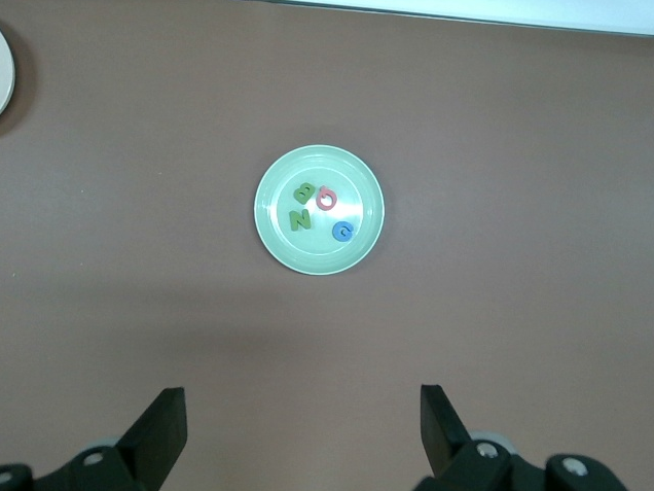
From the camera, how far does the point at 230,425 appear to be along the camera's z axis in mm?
628

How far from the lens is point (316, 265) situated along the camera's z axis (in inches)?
24.36

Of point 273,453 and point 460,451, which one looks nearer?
point 460,451

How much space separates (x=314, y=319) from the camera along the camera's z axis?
0.631 metres

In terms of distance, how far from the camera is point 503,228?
2.101 feet

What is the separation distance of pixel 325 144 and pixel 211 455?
1.724 ft

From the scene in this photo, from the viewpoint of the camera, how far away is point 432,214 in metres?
0.637

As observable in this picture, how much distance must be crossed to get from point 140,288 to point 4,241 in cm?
22.1

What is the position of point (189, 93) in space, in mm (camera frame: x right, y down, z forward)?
(-215, -239, 624)

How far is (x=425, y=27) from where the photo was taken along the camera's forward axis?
63.5 cm

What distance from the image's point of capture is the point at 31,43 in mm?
615

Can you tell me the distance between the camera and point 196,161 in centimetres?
62.5

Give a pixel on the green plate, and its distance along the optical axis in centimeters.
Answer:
(319, 211), 62.8 centimeters

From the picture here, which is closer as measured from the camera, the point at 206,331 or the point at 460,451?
the point at 460,451

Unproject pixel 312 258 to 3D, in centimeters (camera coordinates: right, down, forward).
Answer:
(-2.3, 2.1, 62.2)

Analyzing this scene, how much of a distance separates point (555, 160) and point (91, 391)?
83.1cm

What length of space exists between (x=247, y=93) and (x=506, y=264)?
1.629 ft
